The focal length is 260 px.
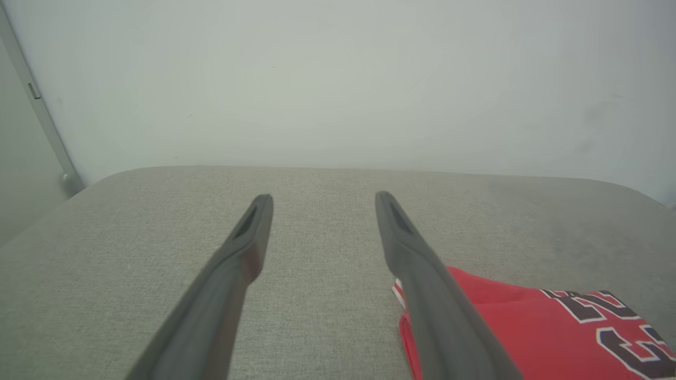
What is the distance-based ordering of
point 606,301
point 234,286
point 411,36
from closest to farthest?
point 234,286
point 606,301
point 411,36

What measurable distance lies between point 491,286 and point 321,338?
0.586ft

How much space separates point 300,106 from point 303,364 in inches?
21.26

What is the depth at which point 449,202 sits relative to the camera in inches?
16.17

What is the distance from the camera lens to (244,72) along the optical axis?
23.16 inches

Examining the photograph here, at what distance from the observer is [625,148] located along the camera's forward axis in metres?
0.72

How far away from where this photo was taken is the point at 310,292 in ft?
0.83

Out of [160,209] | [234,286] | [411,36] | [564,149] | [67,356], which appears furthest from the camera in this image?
[564,149]

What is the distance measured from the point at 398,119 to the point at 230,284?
0.64 metres

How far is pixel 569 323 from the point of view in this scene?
0.21 m

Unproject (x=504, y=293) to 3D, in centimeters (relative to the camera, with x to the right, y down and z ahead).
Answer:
(16.7, 11.3, 25.5)

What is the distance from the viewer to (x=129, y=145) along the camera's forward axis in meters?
0.67

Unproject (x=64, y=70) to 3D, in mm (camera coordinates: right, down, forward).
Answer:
(-635, -254, 574)

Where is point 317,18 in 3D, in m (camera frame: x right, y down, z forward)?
(-0.040, -0.338, 0.540)

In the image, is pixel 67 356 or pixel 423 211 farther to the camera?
pixel 423 211

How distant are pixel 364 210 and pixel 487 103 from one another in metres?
0.49

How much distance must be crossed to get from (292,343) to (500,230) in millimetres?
299

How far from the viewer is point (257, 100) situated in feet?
2.03

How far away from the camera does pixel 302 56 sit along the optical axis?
1.885ft

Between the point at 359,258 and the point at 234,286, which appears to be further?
the point at 359,258

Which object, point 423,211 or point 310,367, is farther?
point 423,211

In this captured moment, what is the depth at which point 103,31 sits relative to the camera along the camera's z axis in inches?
21.09

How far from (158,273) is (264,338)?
13.7 centimetres
